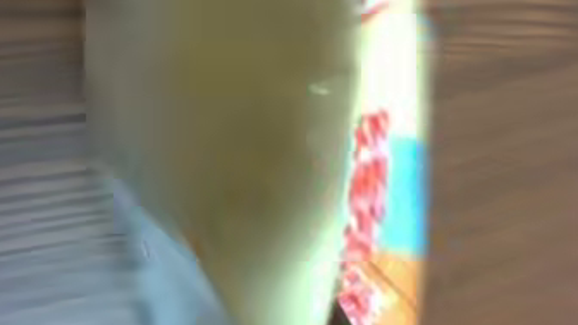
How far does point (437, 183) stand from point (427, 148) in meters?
0.017

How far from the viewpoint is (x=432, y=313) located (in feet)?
0.819

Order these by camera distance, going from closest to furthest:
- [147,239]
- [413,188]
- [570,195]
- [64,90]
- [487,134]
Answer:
[64,90] < [147,239] < [413,188] < [487,134] < [570,195]

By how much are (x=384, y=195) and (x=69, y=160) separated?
106 millimetres

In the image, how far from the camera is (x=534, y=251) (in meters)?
0.268

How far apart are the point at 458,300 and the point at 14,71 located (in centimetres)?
20.2

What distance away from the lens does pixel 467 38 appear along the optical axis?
0.694 ft

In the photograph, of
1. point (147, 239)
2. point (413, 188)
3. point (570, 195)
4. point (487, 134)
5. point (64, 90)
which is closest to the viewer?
point (64, 90)

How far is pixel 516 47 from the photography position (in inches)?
8.80

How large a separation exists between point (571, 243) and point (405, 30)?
0.160m

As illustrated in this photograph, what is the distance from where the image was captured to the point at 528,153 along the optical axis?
24.5 cm

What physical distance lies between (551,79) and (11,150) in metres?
0.210

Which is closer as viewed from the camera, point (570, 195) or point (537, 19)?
point (537, 19)

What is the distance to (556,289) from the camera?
0.284 meters

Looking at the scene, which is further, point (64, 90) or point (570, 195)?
point (570, 195)

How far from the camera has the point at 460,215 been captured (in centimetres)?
23.9

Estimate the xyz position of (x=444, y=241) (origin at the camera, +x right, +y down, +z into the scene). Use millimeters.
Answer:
(67, 34, 239)

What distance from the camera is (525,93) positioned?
233 millimetres

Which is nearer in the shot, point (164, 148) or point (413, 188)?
point (164, 148)

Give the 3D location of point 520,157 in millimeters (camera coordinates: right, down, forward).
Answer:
(102, -2, 244)

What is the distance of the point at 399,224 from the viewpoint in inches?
8.20

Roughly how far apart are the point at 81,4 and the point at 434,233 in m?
0.162

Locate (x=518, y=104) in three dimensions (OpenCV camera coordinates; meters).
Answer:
(0.098, -0.025, 0.234)
